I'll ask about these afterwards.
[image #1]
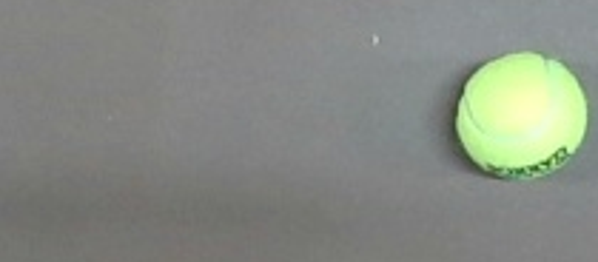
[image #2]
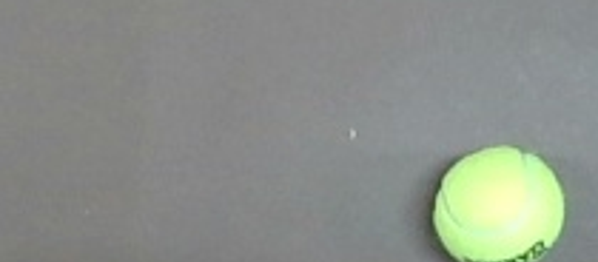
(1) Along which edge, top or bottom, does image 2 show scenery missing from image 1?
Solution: Top
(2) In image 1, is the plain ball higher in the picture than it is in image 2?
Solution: Yes
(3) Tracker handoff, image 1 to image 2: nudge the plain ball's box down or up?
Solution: Down
